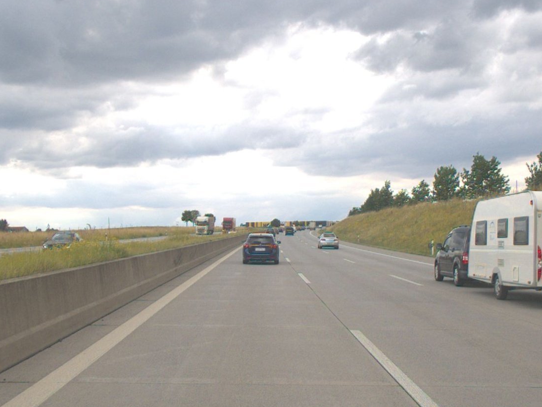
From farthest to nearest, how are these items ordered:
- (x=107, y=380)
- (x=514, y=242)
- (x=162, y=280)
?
(x=162, y=280), (x=514, y=242), (x=107, y=380)

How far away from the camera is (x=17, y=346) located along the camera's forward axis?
9277 mm

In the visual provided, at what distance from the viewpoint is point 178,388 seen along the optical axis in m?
7.88

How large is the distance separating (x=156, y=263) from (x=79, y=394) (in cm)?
1536

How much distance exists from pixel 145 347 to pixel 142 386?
2.76 metres

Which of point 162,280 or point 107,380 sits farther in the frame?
point 162,280

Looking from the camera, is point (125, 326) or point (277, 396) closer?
point (277, 396)

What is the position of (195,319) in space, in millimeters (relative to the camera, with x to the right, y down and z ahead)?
(-1352, 1971, 14199)

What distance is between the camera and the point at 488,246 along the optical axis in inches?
812

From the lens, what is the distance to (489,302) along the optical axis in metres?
18.4

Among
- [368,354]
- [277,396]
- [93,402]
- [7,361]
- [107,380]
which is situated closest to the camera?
[93,402]

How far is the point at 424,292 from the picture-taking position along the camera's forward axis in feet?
69.8

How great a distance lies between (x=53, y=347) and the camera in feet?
34.6

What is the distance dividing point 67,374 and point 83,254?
724 centimetres

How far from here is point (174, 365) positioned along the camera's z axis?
921 centimetres

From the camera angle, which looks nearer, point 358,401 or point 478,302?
point 358,401

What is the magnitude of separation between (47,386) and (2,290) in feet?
5.46

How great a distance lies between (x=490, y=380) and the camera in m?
8.40

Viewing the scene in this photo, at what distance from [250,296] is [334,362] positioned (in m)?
9.56

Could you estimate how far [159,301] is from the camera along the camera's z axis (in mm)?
17685

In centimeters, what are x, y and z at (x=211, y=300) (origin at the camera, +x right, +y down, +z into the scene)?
(-134, 209, 1798)

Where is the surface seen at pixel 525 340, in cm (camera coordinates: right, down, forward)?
(377, 193, 1176)

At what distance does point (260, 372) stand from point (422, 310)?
8.16 m
